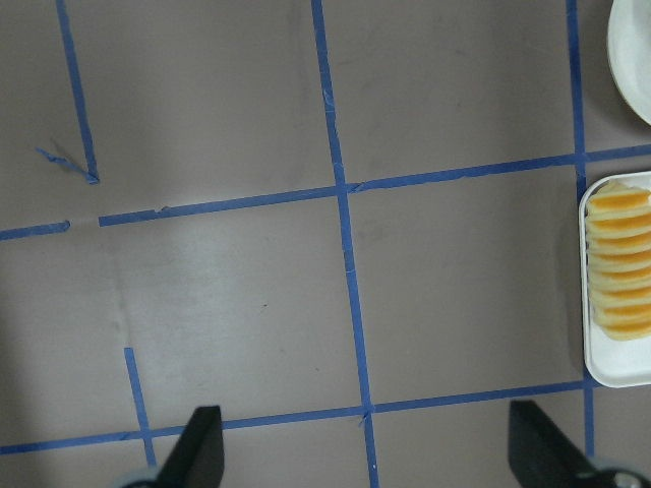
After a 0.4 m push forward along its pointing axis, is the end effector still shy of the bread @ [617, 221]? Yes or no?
No.

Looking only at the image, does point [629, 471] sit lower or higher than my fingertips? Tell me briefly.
In the image, point [629, 471] appears lower than the fingertips.

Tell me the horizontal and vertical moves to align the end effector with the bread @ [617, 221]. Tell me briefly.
0.254 m right and 0.048 m up, roughly.

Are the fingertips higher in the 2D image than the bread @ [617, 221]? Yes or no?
No.

